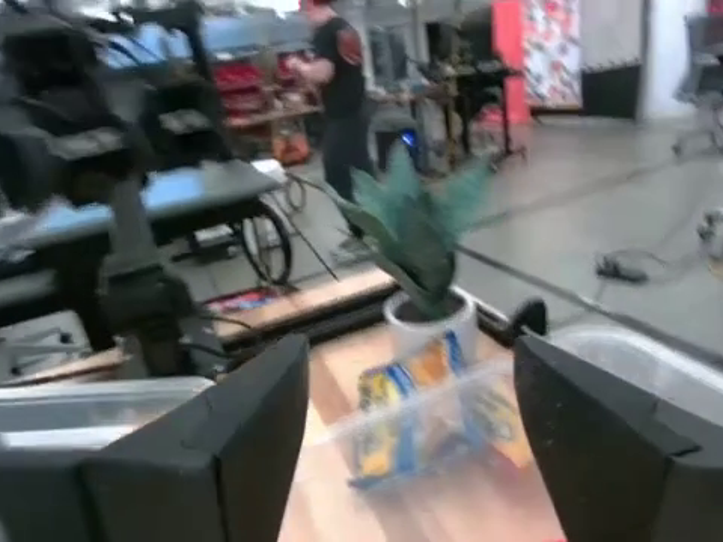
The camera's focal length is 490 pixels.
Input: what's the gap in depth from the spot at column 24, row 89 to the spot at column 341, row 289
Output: 0.406 m
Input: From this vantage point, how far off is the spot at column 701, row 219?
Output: 2.641 m
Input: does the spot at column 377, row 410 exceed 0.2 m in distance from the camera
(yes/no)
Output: Yes
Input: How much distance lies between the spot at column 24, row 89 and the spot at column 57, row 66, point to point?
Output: 0.026 m
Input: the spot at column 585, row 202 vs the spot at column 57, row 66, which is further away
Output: The spot at column 585, row 202
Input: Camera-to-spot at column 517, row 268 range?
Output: 2.424 m
